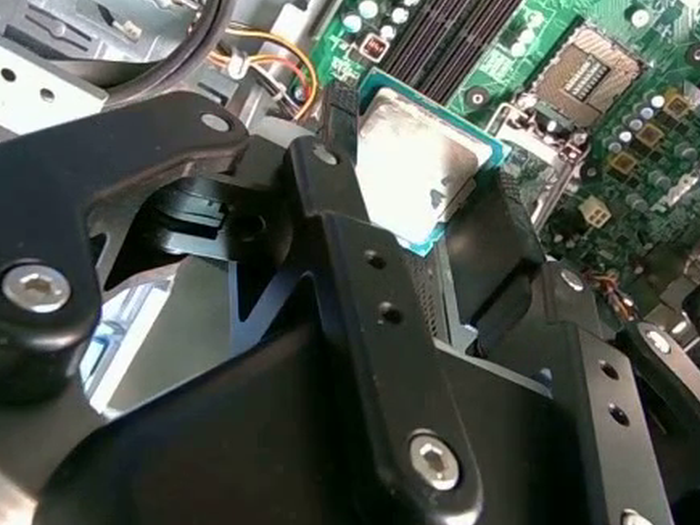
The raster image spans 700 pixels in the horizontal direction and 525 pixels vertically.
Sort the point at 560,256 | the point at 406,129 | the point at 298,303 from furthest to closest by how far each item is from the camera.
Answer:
the point at 560,256 → the point at 406,129 → the point at 298,303

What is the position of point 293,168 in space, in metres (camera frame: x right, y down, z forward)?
(-0.009, -0.016, 0.108)

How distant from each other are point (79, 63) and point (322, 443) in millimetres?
178

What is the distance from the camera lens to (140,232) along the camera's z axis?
10.7 cm

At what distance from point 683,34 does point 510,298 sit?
228mm

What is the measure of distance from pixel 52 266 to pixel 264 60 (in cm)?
23.1

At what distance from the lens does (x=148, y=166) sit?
0.092 m

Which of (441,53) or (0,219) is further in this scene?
(441,53)

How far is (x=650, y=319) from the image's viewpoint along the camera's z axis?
0.348 meters

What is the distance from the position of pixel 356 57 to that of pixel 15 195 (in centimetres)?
23.9

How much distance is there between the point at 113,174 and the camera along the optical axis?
87 millimetres

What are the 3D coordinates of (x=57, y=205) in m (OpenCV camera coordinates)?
(-0.036, -0.007, 0.078)

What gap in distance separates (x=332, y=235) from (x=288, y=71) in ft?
0.748

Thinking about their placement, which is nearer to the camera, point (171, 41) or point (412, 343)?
point (412, 343)

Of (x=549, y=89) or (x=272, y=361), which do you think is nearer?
(x=272, y=361)

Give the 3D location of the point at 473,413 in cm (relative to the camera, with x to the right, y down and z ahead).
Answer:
(1.6, 2.0, 8.5)

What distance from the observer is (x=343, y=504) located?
0.218ft

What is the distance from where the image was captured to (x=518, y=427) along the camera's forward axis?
0.087 m

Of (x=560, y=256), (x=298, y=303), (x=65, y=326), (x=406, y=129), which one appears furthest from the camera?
(x=560, y=256)

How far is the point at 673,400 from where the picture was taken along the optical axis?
110 mm

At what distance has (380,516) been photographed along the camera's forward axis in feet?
0.210

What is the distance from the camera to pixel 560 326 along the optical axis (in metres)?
0.107

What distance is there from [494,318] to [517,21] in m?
0.203
